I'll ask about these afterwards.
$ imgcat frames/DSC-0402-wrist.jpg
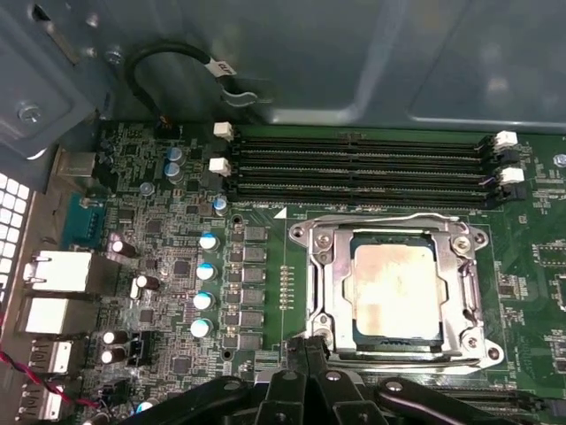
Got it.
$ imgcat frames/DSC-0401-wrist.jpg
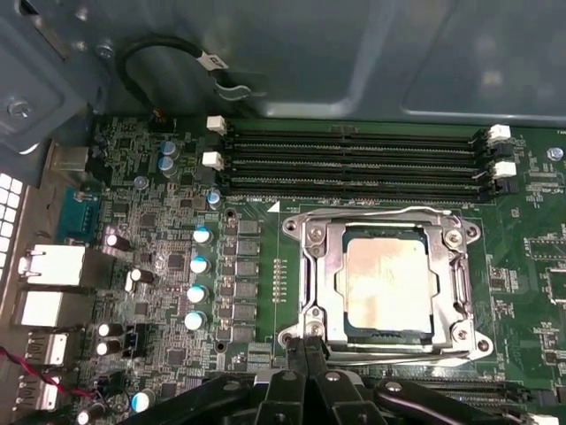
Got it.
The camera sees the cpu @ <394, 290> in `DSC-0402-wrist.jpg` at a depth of 17 cm.
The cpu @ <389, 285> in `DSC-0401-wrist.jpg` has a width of 4 cm.
